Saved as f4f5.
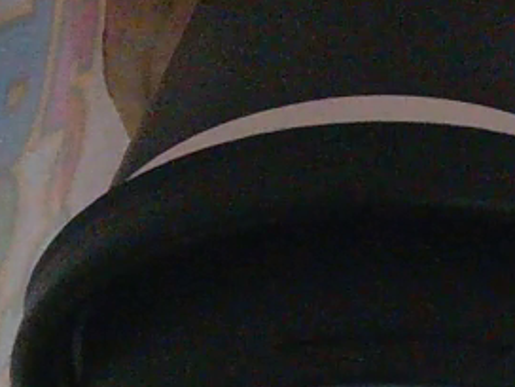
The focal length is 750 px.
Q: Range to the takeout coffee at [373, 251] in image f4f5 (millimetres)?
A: 72
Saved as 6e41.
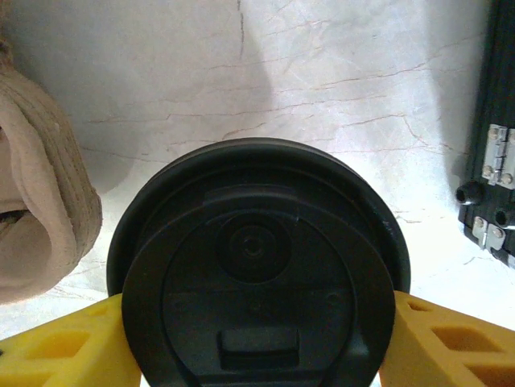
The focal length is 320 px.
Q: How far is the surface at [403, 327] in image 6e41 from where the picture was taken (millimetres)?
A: 74
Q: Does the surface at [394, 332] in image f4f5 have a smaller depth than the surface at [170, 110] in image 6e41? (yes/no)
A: Yes
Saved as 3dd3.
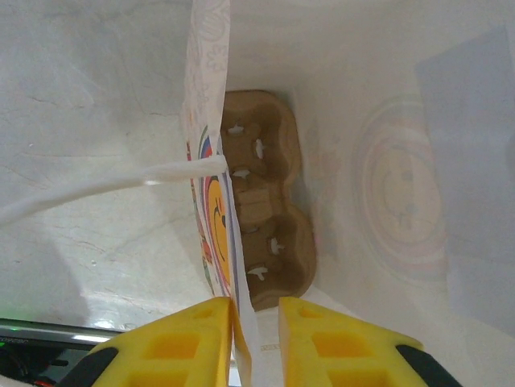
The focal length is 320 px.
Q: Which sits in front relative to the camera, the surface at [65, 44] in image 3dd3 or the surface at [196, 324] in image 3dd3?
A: surface at [196, 324] in image 3dd3
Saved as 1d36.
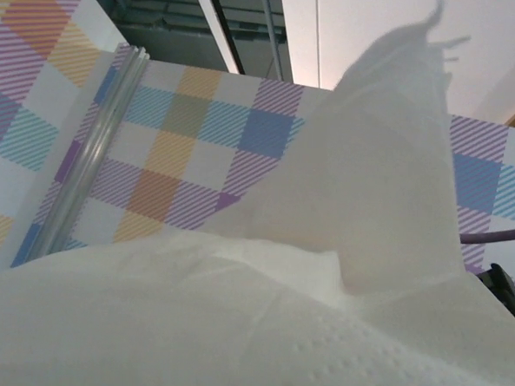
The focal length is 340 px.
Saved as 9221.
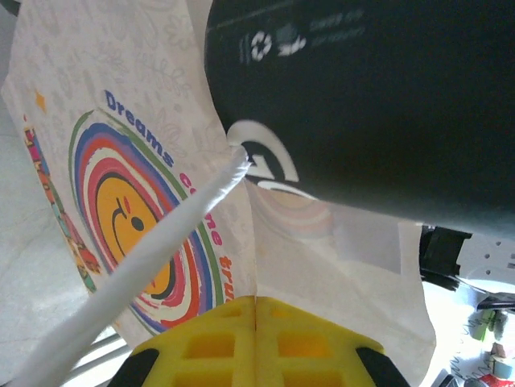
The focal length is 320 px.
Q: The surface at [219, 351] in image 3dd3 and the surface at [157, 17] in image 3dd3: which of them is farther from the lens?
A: surface at [157, 17] in image 3dd3
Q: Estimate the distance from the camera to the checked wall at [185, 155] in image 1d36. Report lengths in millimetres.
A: 655
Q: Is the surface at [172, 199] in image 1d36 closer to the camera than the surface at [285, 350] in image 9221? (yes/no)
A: No
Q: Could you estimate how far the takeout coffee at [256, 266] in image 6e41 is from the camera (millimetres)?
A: 76
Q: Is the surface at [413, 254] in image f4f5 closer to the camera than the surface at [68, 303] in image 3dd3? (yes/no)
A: Yes
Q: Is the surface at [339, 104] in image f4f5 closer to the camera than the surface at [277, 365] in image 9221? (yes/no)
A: No
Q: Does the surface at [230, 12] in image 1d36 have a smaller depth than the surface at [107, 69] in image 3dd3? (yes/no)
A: No
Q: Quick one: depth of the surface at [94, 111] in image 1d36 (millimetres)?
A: 666
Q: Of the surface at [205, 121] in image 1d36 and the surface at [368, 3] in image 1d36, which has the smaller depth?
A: surface at [205, 121] in image 1d36
